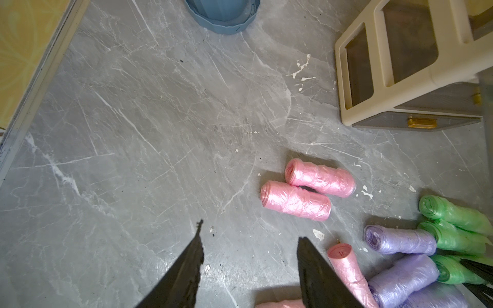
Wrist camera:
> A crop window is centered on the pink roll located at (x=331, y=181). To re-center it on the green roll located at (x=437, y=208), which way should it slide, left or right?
right
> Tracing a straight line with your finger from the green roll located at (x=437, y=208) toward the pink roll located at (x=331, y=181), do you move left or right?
left
